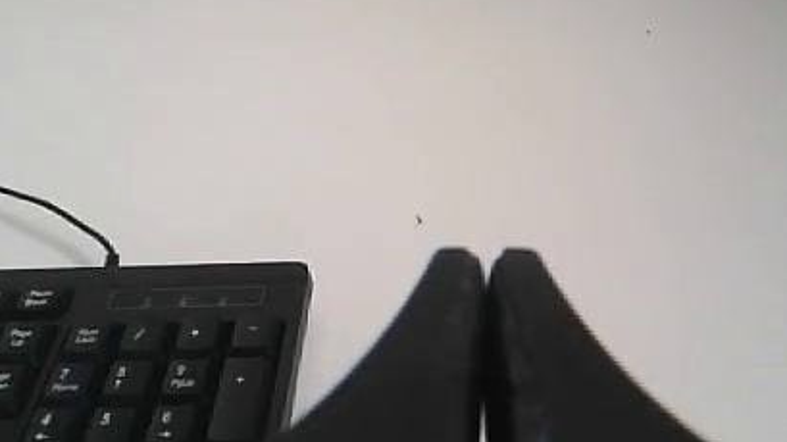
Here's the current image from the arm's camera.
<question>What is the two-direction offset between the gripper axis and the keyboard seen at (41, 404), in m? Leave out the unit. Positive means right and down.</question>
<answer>-0.142, 0.129</answer>
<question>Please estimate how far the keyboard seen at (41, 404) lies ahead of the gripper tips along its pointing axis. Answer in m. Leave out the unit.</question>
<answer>0.161</answer>
